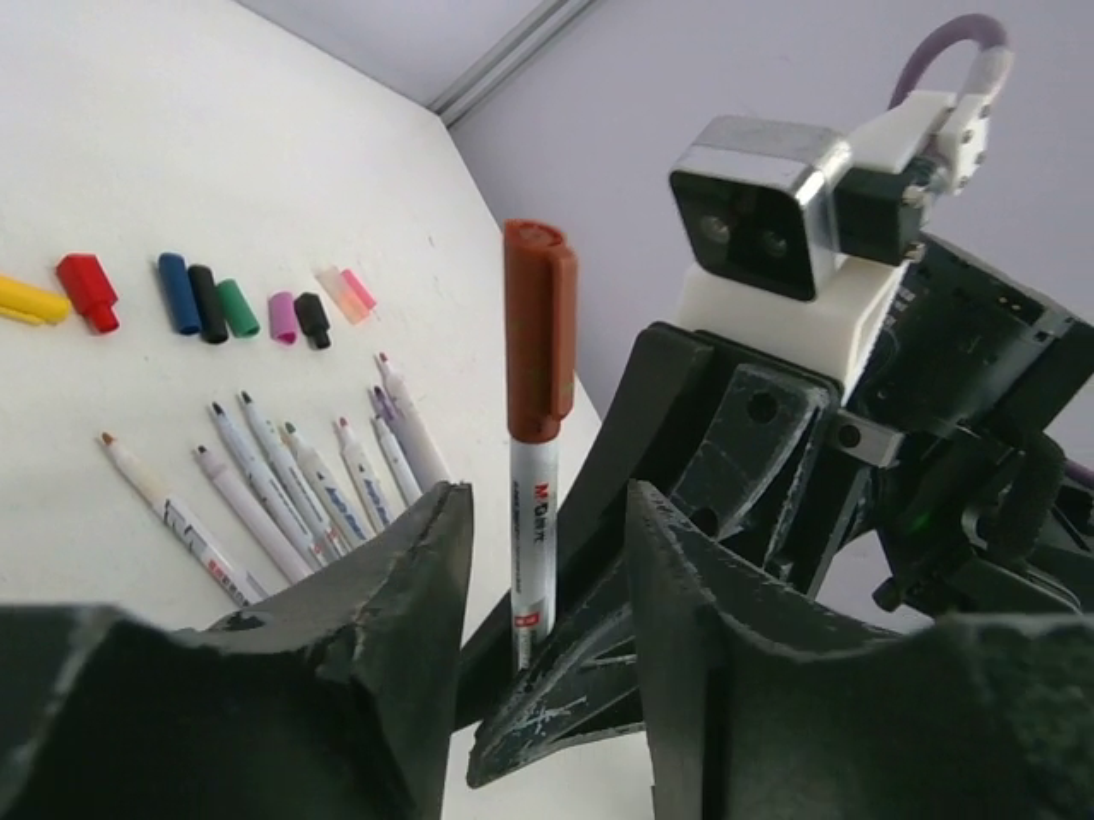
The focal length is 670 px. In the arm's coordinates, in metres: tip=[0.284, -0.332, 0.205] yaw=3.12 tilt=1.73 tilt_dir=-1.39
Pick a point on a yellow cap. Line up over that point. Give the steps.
Yellow cap: pixel (24, 303)
Going straight down, the gripper lands at: (113, 752)
Error right in the image ≈ -0.121 m
Error up in the image ≈ 0.122 m
Image right, in the arm's axes = (cos(yaw), sin(yaw)) = (cos(3.12), sin(3.12)) = (-1.000, 0.022)
Image up, in the arm's axes = (-sin(yaw), cos(yaw)) = (-0.022, -1.000)
Move = error right * image right + error up * image up = -0.121 * (-1.000, 0.022) + 0.122 * (-0.022, -1.000) = (0.118, -0.125) m
Target = tip + move = (0.284, -0.332) + (0.118, -0.125) = (0.402, -0.457) m
Distance to move = sqrt(0.118^2 + (-0.125)^2) = 0.172 m
Lined up before the move (within 0.02 m)? 0.172 >= 0.02, so no
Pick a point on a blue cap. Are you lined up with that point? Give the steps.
Blue cap: pixel (173, 265)
Going straight down, the gripper lands at: (113, 752)
Error right in the image ≈ -0.097 m (measured in the arm's xy plane; from this camera angle, the point appears right of the landing spot)
Error up in the image ≈ 0.196 m
Image right, in the arm's axes = (cos(yaw), sin(yaw)) = (cos(3.12), sin(3.12)) = (-1.000, 0.022)
Image up, in the arm's axes = (-sin(yaw), cos(yaw)) = (-0.022, -1.000)
Move = error right * image right + error up * image up = -0.097 * (-1.000, 0.022) + 0.196 * (-0.022, -1.000) = (0.093, -0.198) m
Target = tip + move = (0.284, -0.332) + (0.093, -0.198) = (0.377, -0.530) m
Distance to move = sqrt(0.093^2 + (-0.198)^2) = 0.219 m
Lined up (within 0.02 m)? 0.219 >= 0.02, so no
